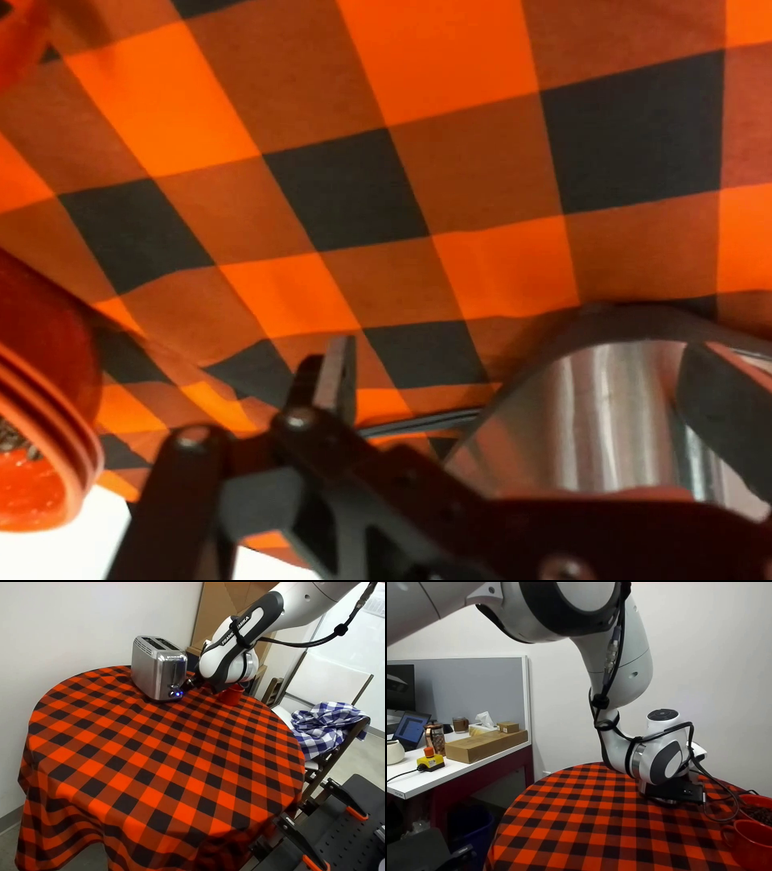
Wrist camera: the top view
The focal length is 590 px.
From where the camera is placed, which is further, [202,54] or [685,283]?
[685,283]

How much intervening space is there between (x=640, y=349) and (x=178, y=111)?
14.6 cm

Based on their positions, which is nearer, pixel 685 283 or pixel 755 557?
pixel 755 557

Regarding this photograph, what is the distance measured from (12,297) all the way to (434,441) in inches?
6.67

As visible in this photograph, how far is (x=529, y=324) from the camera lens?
7.83 inches

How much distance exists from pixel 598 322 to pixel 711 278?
0.03 m

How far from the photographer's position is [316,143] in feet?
0.54

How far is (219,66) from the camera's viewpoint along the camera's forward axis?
0.504ft

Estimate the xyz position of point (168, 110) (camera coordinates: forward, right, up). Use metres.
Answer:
(0.166, -0.060, 0.050)

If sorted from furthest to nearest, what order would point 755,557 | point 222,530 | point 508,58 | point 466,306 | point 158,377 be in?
point 158,377
point 466,306
point 508,58
point 222,530
point 755,557

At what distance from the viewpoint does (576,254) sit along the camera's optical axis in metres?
0.17

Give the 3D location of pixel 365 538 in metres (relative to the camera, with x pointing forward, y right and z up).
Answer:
(0.097, -0.003, -0.041)

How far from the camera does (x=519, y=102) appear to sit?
0.471ft

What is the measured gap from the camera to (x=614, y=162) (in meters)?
0.15

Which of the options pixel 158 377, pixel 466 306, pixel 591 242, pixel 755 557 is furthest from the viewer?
pixel 158 377

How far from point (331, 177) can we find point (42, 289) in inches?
4.62

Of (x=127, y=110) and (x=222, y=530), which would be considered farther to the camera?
(x=127, y=110)

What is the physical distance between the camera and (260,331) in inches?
8.98

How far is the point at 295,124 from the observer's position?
16.1 cm

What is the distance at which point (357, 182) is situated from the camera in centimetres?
17.1

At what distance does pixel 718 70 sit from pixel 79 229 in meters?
0.20

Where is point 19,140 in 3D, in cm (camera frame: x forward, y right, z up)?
(18.5, -11.2, 4.6)

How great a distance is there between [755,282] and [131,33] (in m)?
0.18
